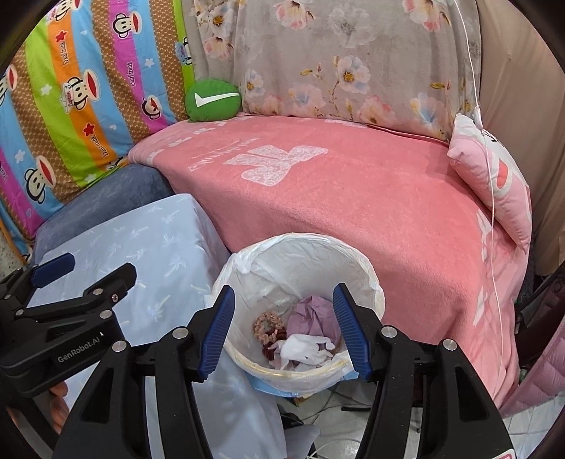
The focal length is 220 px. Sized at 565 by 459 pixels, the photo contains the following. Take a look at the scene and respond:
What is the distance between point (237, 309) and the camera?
0.357 m

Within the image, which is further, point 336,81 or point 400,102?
point 336,81

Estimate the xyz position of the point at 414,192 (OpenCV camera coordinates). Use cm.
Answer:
(29.7, -10.3, 42.9)

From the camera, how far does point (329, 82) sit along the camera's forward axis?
30.39 inches

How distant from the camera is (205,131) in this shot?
2.975 ft

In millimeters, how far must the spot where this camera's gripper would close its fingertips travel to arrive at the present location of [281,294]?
347

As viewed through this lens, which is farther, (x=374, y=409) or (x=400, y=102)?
(x=400, y=102)

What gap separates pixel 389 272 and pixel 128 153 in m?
1.315

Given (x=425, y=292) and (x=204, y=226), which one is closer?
(x=425, y=292)

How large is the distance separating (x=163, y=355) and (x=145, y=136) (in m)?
1.316

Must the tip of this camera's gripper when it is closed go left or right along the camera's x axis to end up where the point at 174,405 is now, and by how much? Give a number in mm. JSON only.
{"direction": "left", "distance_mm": 34}

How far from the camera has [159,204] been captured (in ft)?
1.788

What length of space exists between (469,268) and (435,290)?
7.9 centimetres

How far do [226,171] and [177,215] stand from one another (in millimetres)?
173

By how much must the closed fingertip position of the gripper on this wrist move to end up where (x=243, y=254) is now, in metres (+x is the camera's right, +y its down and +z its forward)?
(-0.068, -0.008, 0.230)

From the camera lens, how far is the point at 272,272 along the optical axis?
409 mm

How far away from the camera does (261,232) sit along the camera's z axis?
0.498 m

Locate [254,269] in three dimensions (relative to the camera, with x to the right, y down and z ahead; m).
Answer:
(-0.052, 0.056, 0.376)

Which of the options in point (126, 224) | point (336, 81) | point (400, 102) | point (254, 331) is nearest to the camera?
point (254, 331)

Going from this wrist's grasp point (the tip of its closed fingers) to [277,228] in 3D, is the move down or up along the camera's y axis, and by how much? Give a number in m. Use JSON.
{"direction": "up", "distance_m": 0.055}

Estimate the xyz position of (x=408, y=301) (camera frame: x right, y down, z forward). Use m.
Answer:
(0.218, 0.113, 0.329)

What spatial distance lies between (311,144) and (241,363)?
64.0cm

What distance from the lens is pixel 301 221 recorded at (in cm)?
41.5

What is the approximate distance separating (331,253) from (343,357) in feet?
0.635

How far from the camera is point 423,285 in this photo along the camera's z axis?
299mm

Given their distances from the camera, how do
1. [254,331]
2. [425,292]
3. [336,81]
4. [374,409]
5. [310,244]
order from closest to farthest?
[374,409]
[425,292]
[310,244]
[254,331]
[336,81]

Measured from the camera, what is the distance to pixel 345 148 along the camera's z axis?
0.625 m
